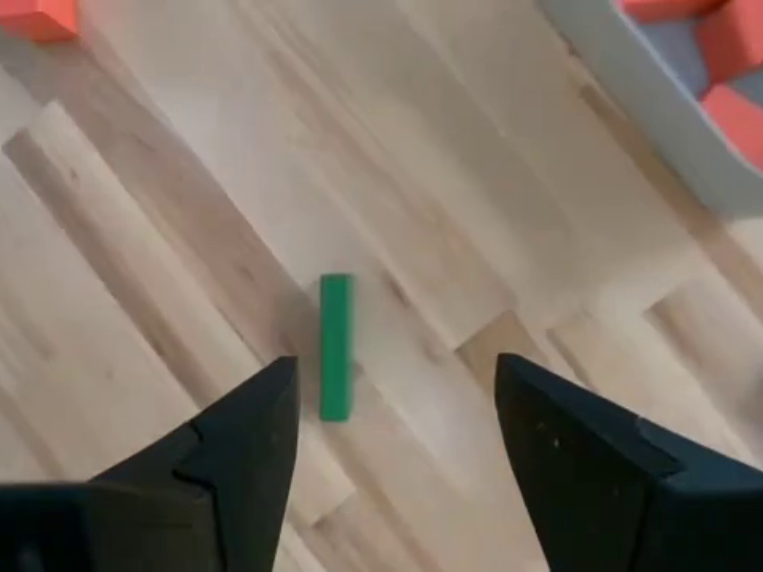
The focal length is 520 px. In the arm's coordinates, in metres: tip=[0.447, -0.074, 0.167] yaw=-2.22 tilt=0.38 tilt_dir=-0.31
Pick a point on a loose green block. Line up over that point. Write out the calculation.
Loose green block: pixel (337, 369)
Going straight down, the gripper lands at: (416, 319)
Error right in the picture ≈ -0.040 m
Error up in the picture ≈ -0.024 m
Picture right, in the arm's axes = (cos(yaw), sin(yaw)) = (cos(-2.22), sin(-2.22)) = (-0.605, -0.797)
Picture up, in the arm's axes = (-sin(yaw), cos(yaw)) = (0.797, -0.605)
Move = error right * picture right + error up * picture up = -0.040 * (-0.605, -0.797) + (-0.024) * (0.797, -0.605) = (0.005, 0.046) m
Target = tip + move = (0.447, -0.074) + (0.005, 0.046) = (0.452, -0.028) m
Length of the move = sqrt(0.005^2 + 0.046^2) = 0.046 m
Lined up before moving (within 0.02 m)? 0.046 >= 0.02, so no
